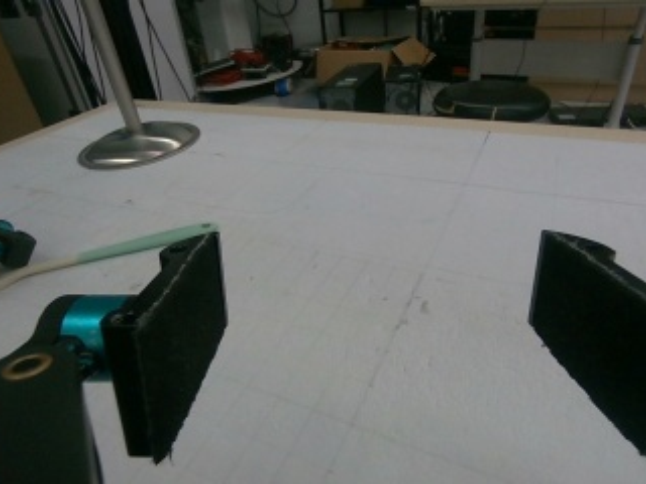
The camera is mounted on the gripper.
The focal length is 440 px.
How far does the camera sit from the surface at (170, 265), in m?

0.086

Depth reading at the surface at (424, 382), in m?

0.220

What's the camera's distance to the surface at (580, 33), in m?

2.126

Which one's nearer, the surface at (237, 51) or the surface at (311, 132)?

surface at (311, 132)

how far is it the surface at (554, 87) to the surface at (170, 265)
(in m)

2.501

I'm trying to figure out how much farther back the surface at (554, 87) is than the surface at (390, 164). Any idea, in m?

1.716

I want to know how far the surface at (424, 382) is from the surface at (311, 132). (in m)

0.375

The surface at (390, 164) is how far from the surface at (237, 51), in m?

3.130

